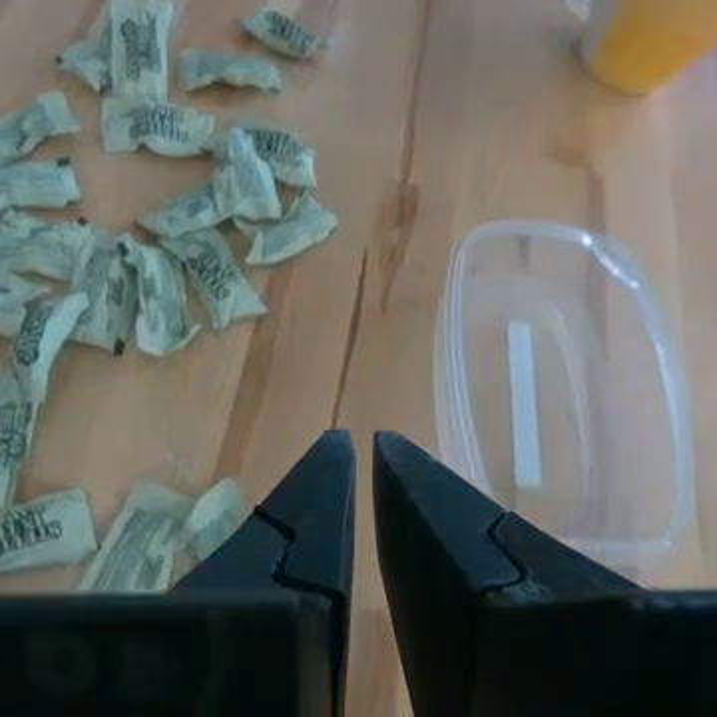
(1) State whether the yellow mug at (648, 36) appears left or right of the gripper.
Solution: Hmm, right.
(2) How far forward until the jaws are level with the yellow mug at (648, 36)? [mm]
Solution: Close to 316 mm.
